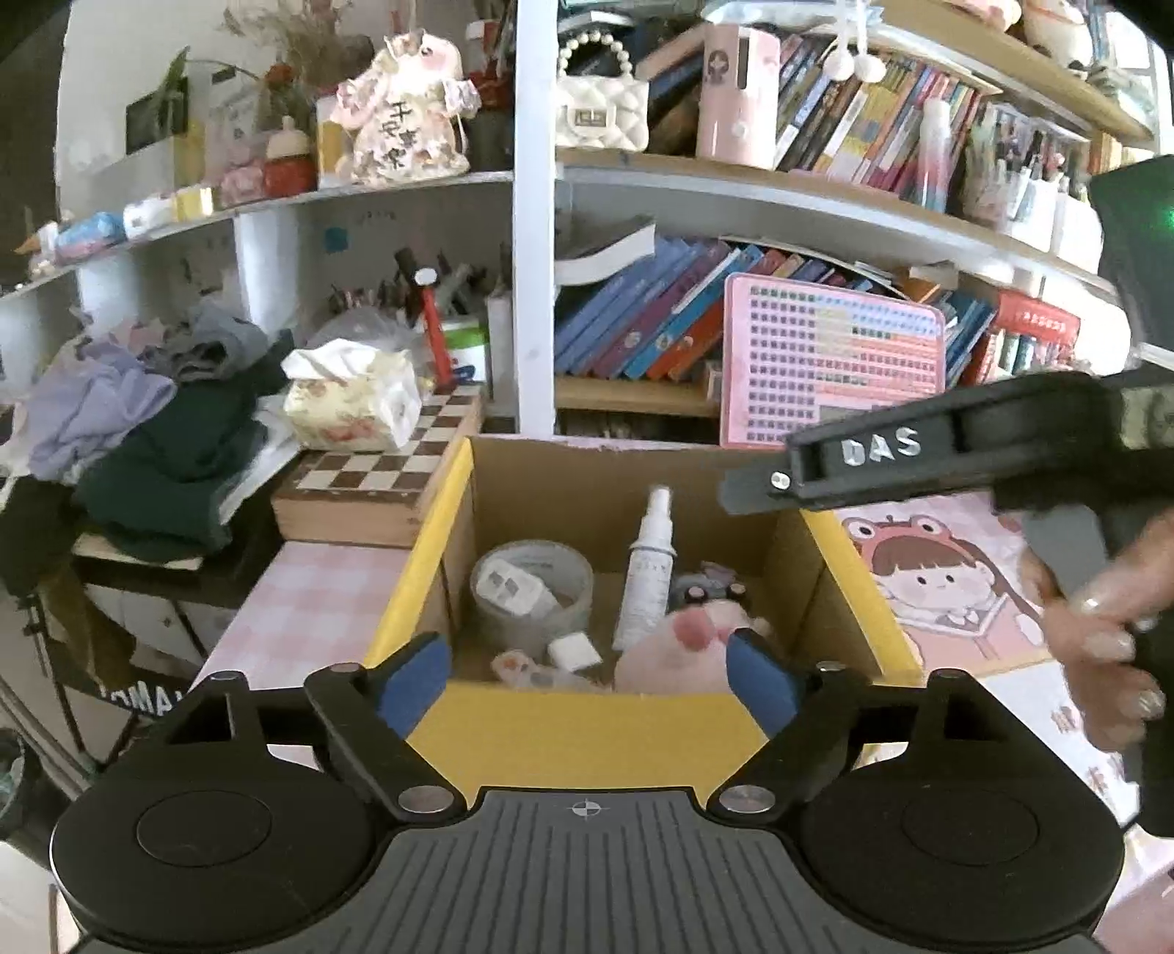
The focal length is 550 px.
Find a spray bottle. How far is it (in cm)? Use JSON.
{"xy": [650, 566], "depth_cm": 35.3}
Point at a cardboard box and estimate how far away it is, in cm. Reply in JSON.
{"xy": [588, 727], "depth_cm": 20.4}
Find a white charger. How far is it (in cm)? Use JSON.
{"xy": [511, 588], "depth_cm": 34.4}
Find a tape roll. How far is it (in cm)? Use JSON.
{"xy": [573, 613], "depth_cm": 34.8}
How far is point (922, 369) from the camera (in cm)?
60.0
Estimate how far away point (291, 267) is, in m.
0.70
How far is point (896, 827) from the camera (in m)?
0.05
